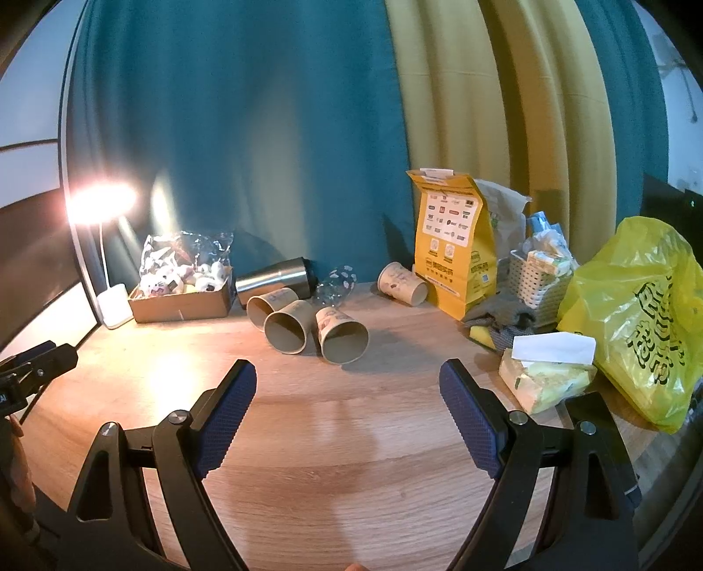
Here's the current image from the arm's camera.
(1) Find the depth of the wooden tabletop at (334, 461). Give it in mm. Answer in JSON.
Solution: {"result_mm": 242}
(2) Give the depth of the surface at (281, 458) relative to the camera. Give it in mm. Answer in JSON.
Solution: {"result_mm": 245}
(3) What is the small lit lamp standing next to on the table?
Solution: The lamp is next to a shallow cardboard box holding things in clear plastic.
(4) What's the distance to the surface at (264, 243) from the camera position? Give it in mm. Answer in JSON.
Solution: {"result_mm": 606}
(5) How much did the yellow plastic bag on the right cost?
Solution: I can't tell from the photo how much the yellow plastic bag cost.
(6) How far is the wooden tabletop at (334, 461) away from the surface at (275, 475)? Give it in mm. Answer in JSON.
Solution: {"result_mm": 65}
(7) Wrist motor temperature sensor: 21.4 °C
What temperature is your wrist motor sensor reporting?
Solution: My wrist motor temperature sensor reports 21.4 °C.
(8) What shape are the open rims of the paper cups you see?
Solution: The rims of the paper cups are round.
